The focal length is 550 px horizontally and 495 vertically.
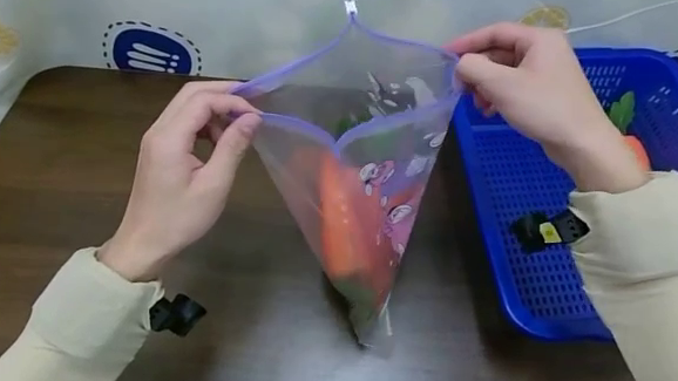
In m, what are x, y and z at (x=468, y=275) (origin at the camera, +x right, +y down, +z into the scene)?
(0.133, 0.096, 0.563)

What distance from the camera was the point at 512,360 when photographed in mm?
518

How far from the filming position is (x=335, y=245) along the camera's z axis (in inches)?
18.88

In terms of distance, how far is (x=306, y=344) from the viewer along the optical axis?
0.53 m

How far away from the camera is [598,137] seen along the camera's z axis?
31.3cm

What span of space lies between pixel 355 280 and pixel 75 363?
0.756ft

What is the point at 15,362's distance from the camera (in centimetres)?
33.5

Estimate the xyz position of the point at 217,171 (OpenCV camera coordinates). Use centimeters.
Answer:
(-7.6, -1.4, 34.8)

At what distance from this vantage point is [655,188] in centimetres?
30.0

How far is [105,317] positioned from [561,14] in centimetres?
52.7

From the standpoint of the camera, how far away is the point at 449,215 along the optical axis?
612mm

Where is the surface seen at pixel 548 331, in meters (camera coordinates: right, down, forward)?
(0.161, 0.120, 0.423)

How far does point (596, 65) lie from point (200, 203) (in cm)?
51.1

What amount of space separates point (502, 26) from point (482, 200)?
0.19 meters

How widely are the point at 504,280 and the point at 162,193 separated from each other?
27.5 cm

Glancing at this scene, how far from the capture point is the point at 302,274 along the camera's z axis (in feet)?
1.82

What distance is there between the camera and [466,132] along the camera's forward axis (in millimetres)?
521
